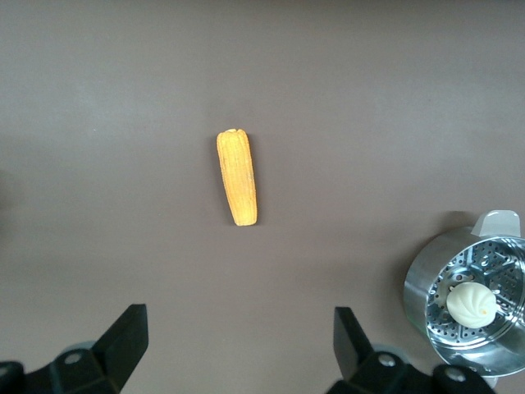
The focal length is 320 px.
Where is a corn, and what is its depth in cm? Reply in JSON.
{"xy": [232, 141], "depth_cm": 48.5}
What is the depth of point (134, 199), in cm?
53.6
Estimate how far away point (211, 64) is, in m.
0.510
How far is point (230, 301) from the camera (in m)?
0.568
